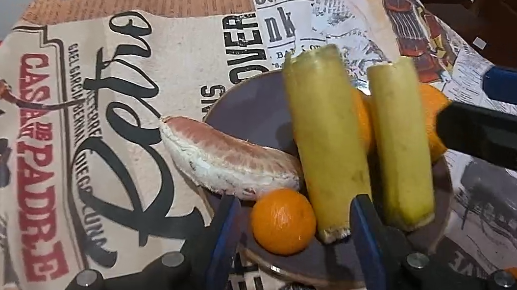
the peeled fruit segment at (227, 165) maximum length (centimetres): 8.9
